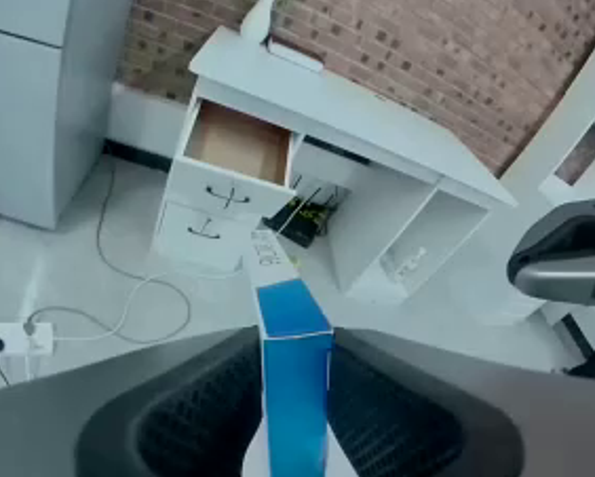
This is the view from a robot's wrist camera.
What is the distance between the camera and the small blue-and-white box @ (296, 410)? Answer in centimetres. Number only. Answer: 10.7
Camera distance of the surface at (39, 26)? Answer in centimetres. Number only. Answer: 55.0
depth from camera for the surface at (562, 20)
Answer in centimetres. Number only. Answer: 126.6
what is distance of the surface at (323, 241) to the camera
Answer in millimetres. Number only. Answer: 1805
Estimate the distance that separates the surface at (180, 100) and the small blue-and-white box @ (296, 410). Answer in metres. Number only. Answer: 1.546
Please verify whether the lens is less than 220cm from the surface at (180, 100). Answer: Yes
